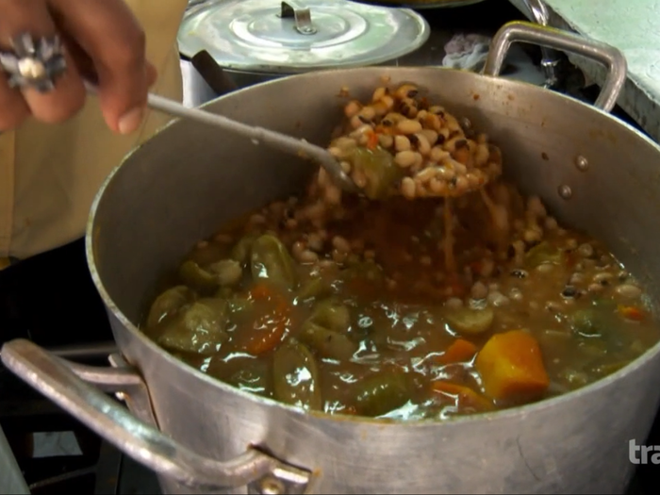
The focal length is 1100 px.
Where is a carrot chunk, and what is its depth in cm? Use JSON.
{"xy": [512, 367], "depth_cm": 74.5}
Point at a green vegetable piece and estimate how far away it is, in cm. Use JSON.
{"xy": [197, 328], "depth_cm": 78.3}
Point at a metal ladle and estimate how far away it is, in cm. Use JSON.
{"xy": [253, 135], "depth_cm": 77.9}
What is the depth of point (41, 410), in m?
0.825
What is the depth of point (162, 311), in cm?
81.8
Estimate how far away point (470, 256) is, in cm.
87.7
